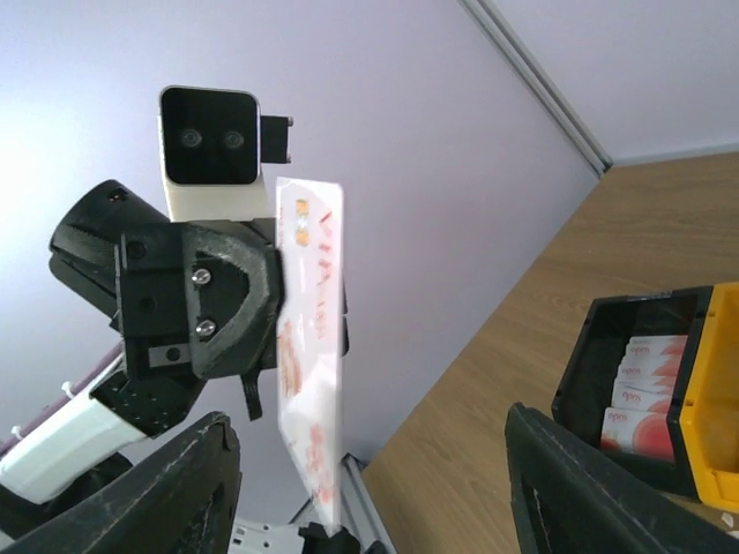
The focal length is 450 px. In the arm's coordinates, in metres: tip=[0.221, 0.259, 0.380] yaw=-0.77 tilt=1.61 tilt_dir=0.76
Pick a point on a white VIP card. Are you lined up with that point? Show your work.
White VIP card: pixel (308, 204)
Spot straight below the gripper: below the image
Gap right in the image ~ 0.017 m
Gap up in the image ~ 0.034 m
Image right, in the arm's axes = (cos(yaw), sin(yaw)) = (cos(-0.77), sin(-0.77)) = (0.718, -0.696)
Image up, in the arm's axes = (-sin(yaw), cos(yaw)) = (0.696, 0.718)
Move = gap right * image right + gap up * image up = 0.017 * (0.718, -0.696) + 0.034 * (0.696, 0.718) = (0.036, 0.013) m
New position = tip + move = (0.221, 0.259) + (0.036, 0.013) = (0.257, 0.272) m
Length of the move = sqrt(0.036**2 + 0.013**2) = 0.038 m
Lined up (within 0.02 m)? 0.038 >= 0.02, so no
